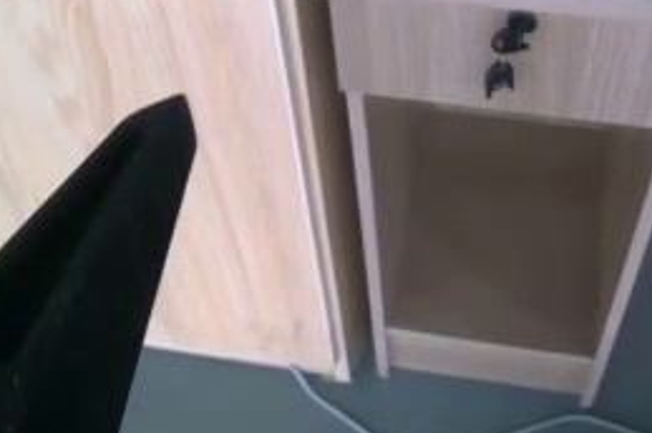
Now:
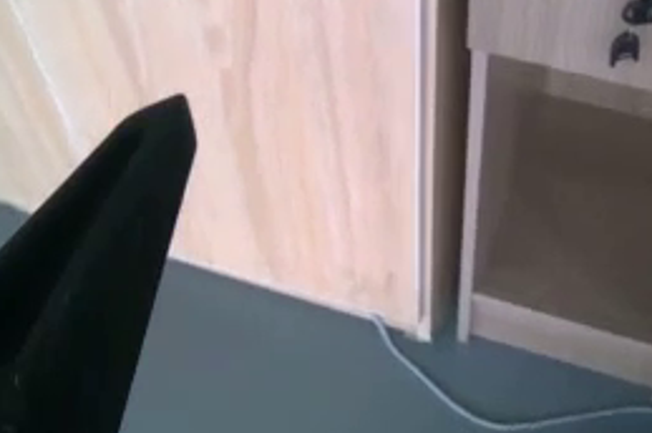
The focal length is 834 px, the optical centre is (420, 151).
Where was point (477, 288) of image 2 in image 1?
[390, 323]
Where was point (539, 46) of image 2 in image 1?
[413, 83]
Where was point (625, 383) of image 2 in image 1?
[551, 394]
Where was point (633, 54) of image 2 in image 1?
[508, 82]
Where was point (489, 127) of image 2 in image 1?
[377, 164]
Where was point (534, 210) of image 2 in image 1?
[440, 232]
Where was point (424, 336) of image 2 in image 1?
[342, 376]
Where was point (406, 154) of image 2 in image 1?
[294, 204]
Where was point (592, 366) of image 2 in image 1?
[517, 382]
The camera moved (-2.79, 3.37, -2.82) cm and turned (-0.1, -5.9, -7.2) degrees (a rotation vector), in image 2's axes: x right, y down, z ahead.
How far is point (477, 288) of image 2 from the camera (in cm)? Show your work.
Match in image 1: (390, 323)
Lens distortion: small
With the camera's turn undone = (390, 323) rotated by (0.1, 5.9, 7.2) degrees = (454, 322)
Disparity in y = 322 - 288 = 34 px
Pixels from centre = 322 - 151 = 171 px
Depth = (focal length * move down - pixels from centre * move ahead) / disparity = (834 * 3.37 - 171 * (-2.82)) / 34 = (2810.58 - (-482.22)) / 34 = 3292.8 / 34 = 96.8 cm
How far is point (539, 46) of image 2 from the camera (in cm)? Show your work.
Match in image 1: (413, 83)
Lens distortion: small
With the camera's turn undone = (413, 83) rotated by (0.1, 5.9, 7.2) degrees = (508, 86)
Disparity in y = 86 - 46 = 40 px
Pixels from centre = 86 - 151 = -65 px
Depth = (focal length * move down - pixels from centre * move ahead) / disparity = (834 * 3.37 - (-65) * (-2.82)) / 40 = (2810.58 - 183.3) / 40 = 2627.28 / 40 = 65.7 cm
